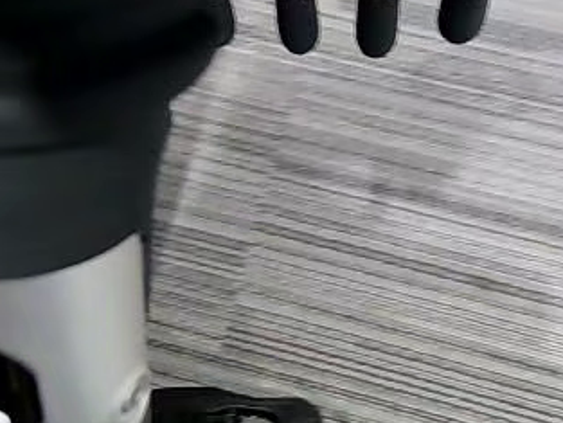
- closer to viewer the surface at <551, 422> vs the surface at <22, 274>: the surface at <22, 274>
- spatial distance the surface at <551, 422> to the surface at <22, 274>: 22.2 in
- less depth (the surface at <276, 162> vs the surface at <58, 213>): the surface at <58, 213>
